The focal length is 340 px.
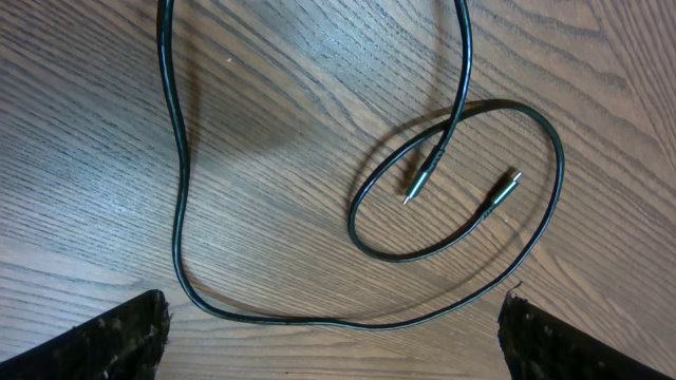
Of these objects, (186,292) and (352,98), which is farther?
(186,292)

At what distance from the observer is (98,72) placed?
147 mm

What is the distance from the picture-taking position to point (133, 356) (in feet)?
0.266

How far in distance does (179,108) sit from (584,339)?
16.3 cm

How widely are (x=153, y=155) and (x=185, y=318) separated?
12.0 centimetres

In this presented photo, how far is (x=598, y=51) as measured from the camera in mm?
214

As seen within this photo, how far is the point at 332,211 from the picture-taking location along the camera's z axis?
22.0 centimetres

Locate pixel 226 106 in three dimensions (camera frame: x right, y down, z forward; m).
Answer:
(-0.055, -0.042, 0.169)

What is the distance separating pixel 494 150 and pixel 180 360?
0.271 m

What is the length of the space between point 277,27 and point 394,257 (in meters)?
0.171

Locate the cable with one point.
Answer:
(177, 212)

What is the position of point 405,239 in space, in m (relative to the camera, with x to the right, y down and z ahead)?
(0.048, 0.035, 0.250)

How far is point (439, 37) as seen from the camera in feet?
0.595

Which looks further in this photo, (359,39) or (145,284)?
(145,284)

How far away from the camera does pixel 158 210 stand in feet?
0.612

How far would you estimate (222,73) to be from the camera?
161mm

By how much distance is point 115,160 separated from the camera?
167mm

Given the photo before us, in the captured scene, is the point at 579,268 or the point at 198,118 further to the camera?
the point at 579,268
